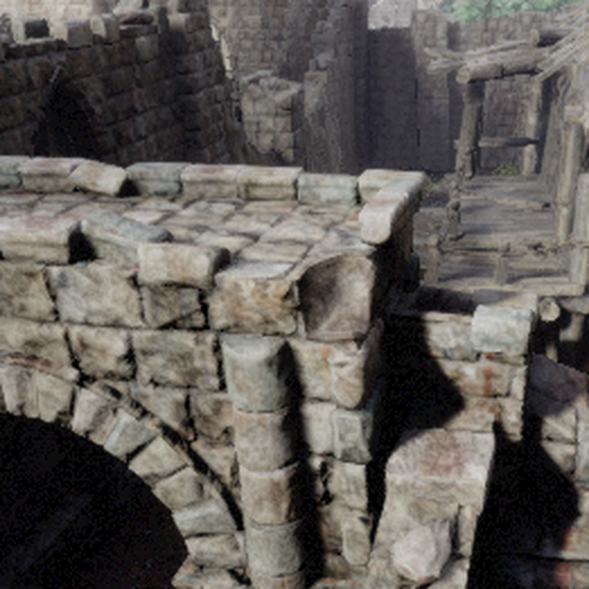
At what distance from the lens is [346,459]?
5.52 m

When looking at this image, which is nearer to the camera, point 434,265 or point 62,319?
point 62,319

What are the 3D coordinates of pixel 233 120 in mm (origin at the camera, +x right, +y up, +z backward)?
(-1241, 3977, -17270)

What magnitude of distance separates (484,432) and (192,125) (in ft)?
35.4

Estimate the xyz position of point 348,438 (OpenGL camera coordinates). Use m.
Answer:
(0.43, -1.08, -5.43)

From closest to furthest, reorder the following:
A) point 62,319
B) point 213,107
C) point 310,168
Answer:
point 62,319 < point 213,107 < point 310,168

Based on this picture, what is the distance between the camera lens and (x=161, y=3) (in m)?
15.0

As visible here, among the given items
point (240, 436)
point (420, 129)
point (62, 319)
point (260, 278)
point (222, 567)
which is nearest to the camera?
point (260, 278)

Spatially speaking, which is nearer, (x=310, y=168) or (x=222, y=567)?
(x=222, y=567)

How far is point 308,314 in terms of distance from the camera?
17.2ft

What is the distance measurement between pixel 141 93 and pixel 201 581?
945cm

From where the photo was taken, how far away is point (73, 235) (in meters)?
5.67

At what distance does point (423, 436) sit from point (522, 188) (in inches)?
481

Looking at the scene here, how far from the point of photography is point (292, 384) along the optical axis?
541cm

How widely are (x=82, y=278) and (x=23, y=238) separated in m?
0.48

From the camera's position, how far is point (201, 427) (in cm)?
593

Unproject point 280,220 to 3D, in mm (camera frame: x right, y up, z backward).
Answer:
(-68, 636, -6364)

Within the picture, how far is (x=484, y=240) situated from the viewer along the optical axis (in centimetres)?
1323

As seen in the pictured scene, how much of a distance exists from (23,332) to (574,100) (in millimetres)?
9806

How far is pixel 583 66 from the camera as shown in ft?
39.2

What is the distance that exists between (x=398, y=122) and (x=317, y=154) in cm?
763

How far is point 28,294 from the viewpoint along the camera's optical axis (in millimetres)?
5959
